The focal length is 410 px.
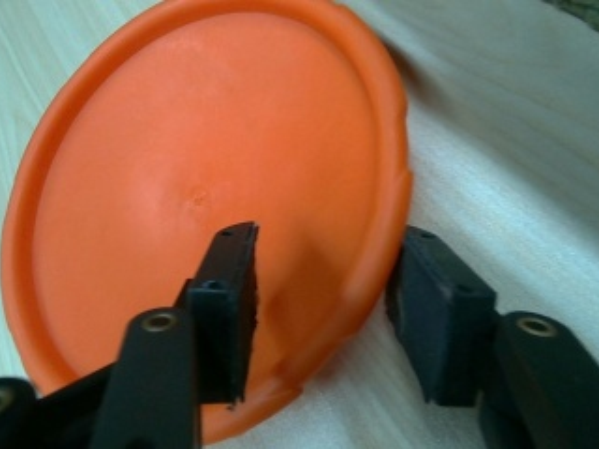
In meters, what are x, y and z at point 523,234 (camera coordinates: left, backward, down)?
(-0.055, -0.103, 0.003)

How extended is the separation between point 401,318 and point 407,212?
0.073ft

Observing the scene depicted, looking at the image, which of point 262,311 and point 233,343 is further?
point 262,311

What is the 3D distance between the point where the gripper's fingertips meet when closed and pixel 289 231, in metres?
0.015

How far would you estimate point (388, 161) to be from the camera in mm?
86

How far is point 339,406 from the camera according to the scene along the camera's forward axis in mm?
108

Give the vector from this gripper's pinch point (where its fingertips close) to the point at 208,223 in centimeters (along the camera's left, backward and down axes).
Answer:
(3.1, -0.5, -0.7)

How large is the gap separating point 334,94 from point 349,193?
2.7 cm

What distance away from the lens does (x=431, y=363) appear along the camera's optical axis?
73 millimetres

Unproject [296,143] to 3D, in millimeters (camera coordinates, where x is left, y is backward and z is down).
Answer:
(1, -108, -22)

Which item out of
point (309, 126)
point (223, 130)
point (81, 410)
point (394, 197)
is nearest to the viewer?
point (81, 410)

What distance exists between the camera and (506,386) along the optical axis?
0.208ft

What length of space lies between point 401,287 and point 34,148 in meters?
0.148

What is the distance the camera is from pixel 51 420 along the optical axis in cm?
5.8

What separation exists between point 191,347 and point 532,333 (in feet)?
0.170

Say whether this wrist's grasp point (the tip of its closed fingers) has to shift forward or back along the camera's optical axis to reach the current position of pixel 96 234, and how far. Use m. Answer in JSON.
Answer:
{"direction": "forward", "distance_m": 0.023}

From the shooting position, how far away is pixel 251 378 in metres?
0.088

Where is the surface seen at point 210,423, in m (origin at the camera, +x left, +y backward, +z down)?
(0.018, -0.082, 0.041)

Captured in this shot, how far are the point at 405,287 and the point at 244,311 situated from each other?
0.108ft

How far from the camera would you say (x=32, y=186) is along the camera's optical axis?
5.95 inches

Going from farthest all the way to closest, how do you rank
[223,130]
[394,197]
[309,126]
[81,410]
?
[223,130] → [309,126] → [394,197] → [81,410]

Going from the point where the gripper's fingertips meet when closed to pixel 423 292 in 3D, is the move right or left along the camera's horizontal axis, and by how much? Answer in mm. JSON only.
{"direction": "right", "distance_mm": 19}

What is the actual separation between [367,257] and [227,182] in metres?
0.055

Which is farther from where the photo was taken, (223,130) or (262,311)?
(223,130)

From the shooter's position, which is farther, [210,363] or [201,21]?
[201,21]

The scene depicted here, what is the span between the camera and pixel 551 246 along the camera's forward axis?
100 millimetres

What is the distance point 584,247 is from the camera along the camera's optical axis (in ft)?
0.320
